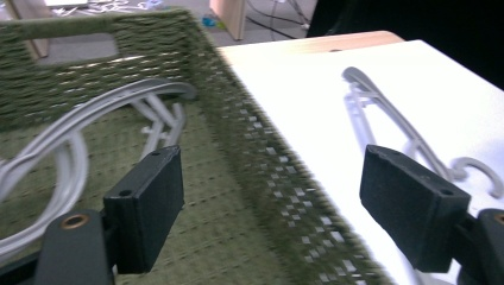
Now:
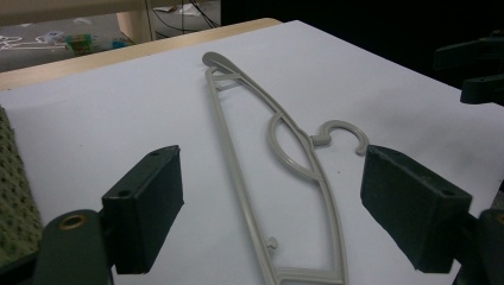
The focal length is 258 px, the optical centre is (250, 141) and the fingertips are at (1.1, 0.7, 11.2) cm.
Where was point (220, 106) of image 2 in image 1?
[368, 124]
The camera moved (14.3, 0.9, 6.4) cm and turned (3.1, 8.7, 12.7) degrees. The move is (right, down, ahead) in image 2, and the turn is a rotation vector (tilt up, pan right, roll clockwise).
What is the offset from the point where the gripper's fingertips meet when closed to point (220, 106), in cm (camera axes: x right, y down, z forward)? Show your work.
In image 1: (368, 124)
Lens distortion: small
Without the rotation = (368, 124) rotated by (-3.1, -8.7, -12.7) degrees = (319, 119)
Disparity in x = 319 - 220 = 99 px
Pixels from centre = 319 - 250 = 69 px
Depth = (focal length × move right - pixels from centre × move ahead) / disparity = (258 × 14.3 - 69 × 6.4) / 99 = (3689.4 - 441.6) / 99 = 3247.8 / 99 = 32.8 cm
Right of the camera = (x - centre x) × depth / focal length = (220 - 250) × 32.8 / 258 = -3.8 cm
Down from the camera = (y - centre y) × depth / focal length = (106 - 141) × 32.8 / 258 = -4.4 cm
From the fingertips = (right, down, depth) - fingertips = (-3.8, -4.4, 32.8) - (1.1, 0.7, 11.2) = (-4.9, -5.1, 21.6) cm
Is that point where the fingertips would close? no
